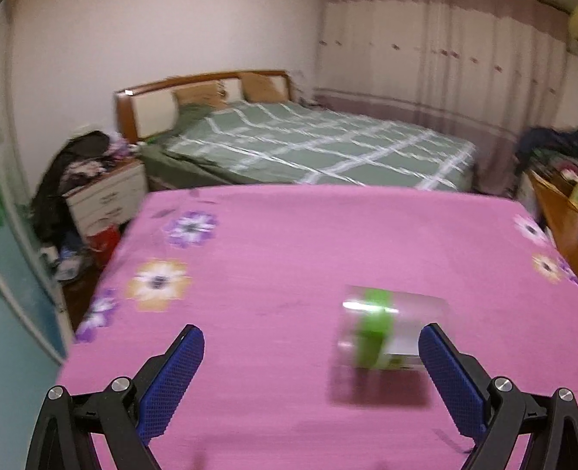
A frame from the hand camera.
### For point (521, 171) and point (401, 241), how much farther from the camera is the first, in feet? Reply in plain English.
With point (401, 241) set to zero depth, point (521, 171) sits at 4.4 feet.

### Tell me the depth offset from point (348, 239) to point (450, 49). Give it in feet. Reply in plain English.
Relative to point (348, 239), point (450, 49) is further back by 5.5 feet.

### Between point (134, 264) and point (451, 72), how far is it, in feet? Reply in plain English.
The distance separating point (451, 72) and point (134, 264) is roughly 10.6 feet.

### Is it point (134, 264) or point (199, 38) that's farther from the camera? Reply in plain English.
Of the pair point (134, 264) and point (199, 38), the one farther out is point (199, 38).

